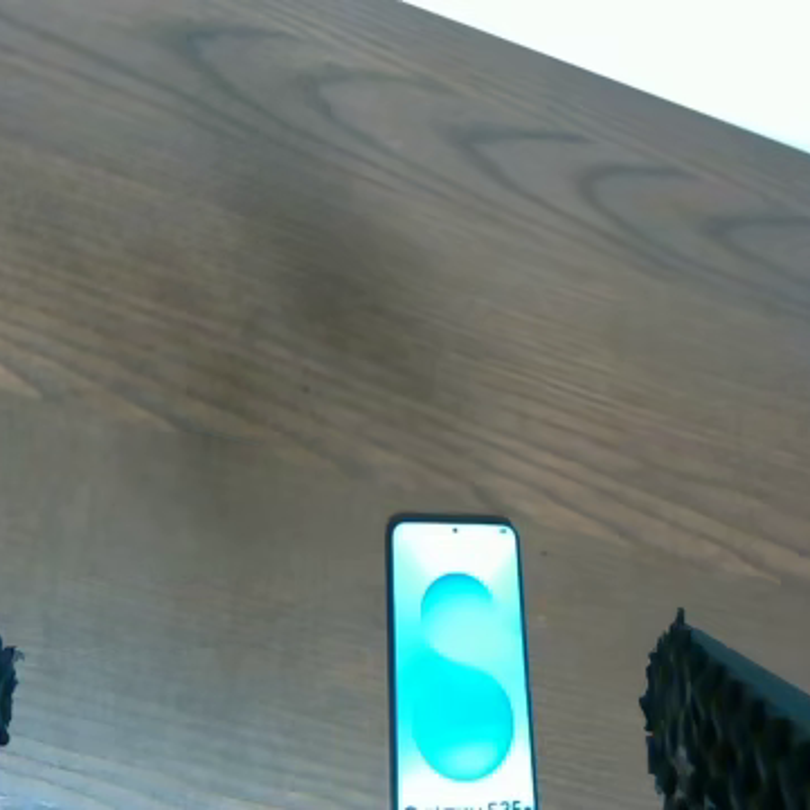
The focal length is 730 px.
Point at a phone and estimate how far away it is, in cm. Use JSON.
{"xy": [462, 752], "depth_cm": 36.7}
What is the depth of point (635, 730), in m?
0.398
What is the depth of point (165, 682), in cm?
34.8
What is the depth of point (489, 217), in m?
0.480
